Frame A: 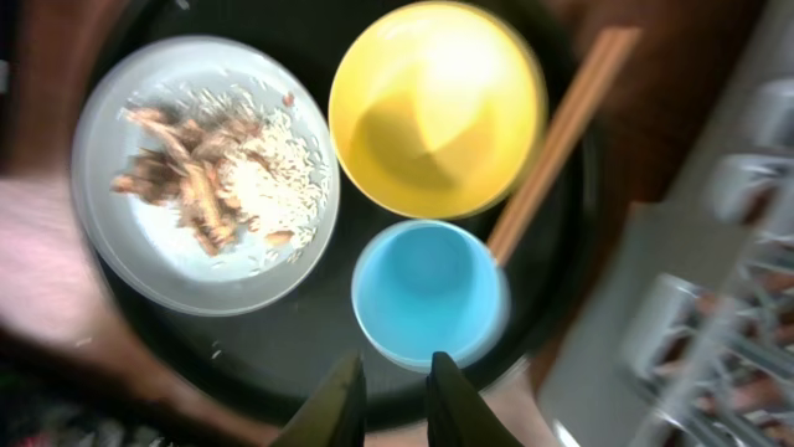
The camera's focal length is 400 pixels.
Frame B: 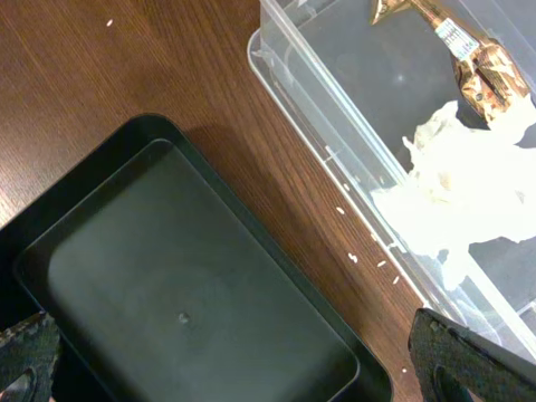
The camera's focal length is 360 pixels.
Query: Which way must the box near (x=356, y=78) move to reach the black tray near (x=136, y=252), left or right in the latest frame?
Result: left
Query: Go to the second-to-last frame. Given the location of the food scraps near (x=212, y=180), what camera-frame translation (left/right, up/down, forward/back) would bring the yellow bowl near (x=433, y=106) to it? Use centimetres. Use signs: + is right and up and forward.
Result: (-15.1, -5.1, 0.1)
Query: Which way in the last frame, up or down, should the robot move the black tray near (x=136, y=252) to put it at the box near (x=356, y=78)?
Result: up
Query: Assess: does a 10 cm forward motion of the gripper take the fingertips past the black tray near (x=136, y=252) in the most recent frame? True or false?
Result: false
